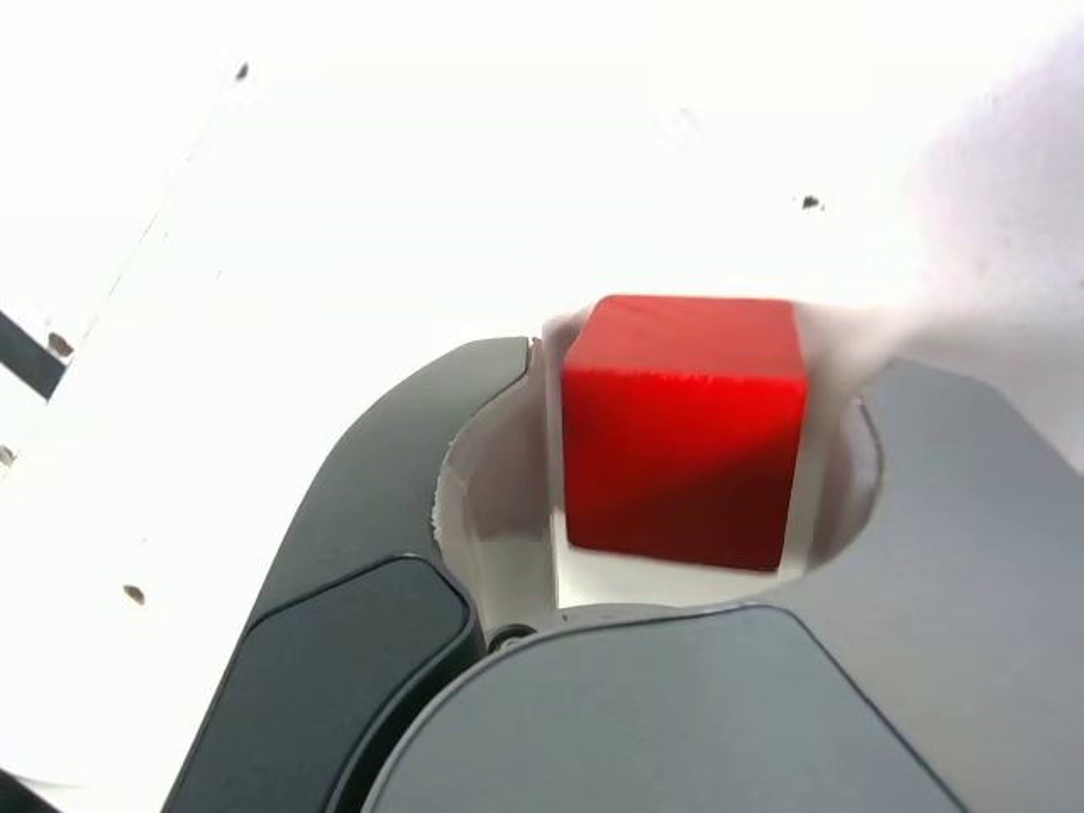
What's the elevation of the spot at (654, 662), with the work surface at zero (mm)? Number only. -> 98
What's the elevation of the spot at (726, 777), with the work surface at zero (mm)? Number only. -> 107
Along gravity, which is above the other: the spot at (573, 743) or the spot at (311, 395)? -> spot at (573, 743)
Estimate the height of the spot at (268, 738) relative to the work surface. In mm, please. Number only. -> 110
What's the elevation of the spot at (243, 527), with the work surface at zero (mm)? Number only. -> 0
